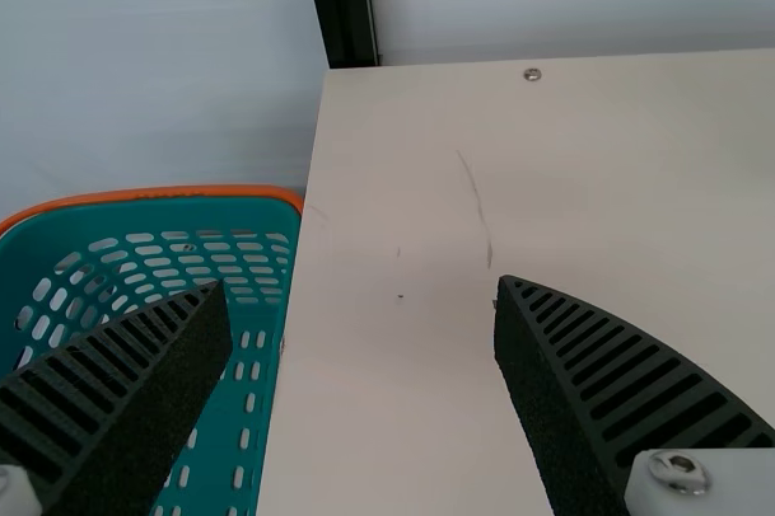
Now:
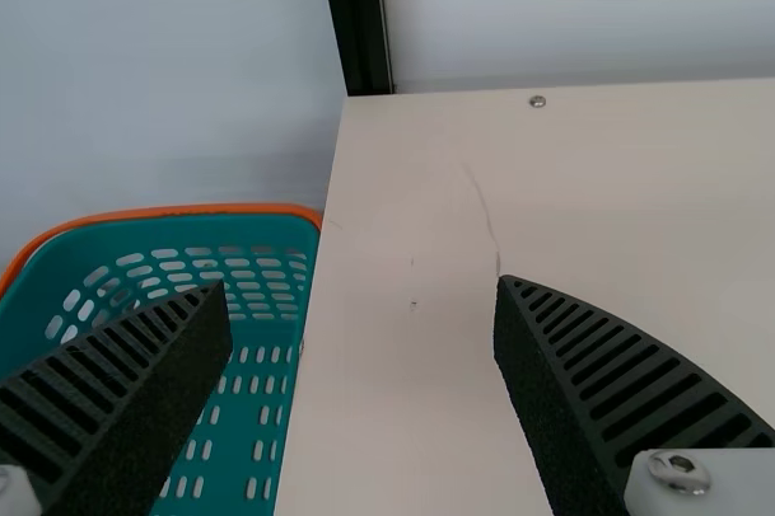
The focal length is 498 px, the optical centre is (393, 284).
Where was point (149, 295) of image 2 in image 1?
[126, 280]
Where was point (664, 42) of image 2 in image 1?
[669, 8]
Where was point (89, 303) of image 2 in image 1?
[62, 291]
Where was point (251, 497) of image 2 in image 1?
[238, 486]
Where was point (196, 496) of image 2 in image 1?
[182, 485]
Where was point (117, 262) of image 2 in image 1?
[90, 248]
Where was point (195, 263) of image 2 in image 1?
[173, 247]
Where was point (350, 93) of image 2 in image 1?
[332, 65]
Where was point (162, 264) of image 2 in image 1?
[138, 249]
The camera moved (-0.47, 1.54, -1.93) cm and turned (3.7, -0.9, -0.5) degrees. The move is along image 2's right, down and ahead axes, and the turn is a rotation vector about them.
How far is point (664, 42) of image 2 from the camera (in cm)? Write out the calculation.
Same point in image 1: (669, 8)
Lens distortion: small
With the camera's turn undone = (669, 8) rotated by (-3.7, 0.9, 0.5) degrees = (672, 49)
Shift in x = 672 - 664 = 8 px, too small to triangulate
Depth by eye ≈ 43.7 cm
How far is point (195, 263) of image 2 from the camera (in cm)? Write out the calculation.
Same point in image 1: (173, 247)
Lens distortion: small
With the camera's turn undone = (173, 247) rotated by (-3.7, 0.9, 0.5) degrees = (183, 278)
Shift in y = 278 - 263 = 15 px
Pixels from centre = 278 - 284 = -6 px
Depth = (focal length * move down - pixels from centre * move ahead) / shift = (498 * 1.54 - (-6) * (-1.93)) / 15 = (766.92 - 11.58) / 15 = 755.34 / 15 = 50.4 cm
